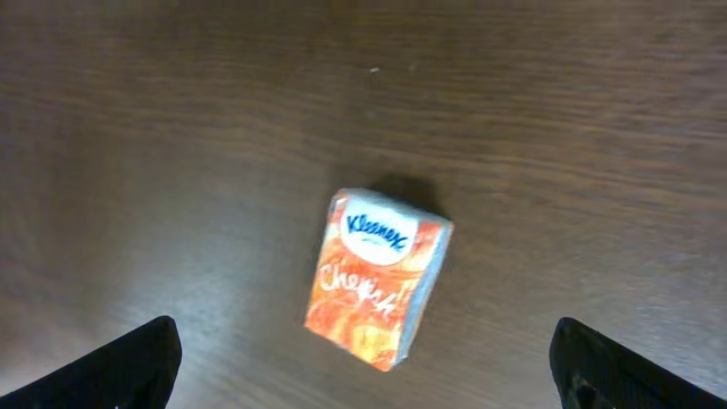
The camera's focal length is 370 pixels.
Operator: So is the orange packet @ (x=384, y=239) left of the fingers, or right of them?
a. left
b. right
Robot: b. right
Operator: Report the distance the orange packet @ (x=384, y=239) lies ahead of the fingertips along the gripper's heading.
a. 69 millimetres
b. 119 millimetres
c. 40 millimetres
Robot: a. 69 millimetres
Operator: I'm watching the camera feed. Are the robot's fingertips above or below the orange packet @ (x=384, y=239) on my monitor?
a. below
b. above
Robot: a. below
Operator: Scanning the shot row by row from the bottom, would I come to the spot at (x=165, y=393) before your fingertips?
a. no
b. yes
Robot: b. yes
